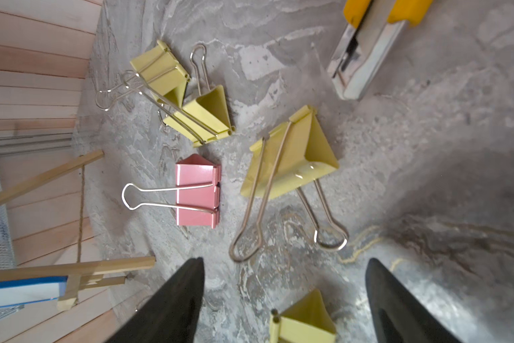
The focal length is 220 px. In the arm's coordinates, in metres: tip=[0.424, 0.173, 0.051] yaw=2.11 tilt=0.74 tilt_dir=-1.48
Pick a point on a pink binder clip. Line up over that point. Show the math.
Pink binder clip: pixel (198, 180)
Spot straight below the gripper: (327, 233)
Error right in the image ≈ -0.103 m
Error up in the image ≈ 0.009 m
Image right, in the arm's axes = (cos(yaw), sin(yaw)) = (cos(2.11), sin(2.11)) = (-0.513, 0.858)
Image up, in the arm's axes = (-sin(yaw), cos(yaw)) = (-0.858, -0.513)
Move = error right × image right + error up × image up = -0.103 × (-0.513, 0.858) + 0.009 × (-0.858, -0.513) = (0.045, -0.093) m
New position = tip + move = (0.424, 0.173) + (0.045, -0.093) = (0.469, 0.080) m
Length of the move = √(0.045² + (-0.093)²) = 0.103 m
Already lined up (within 0.02 m)? 0.103 ≥ 0.02, so no
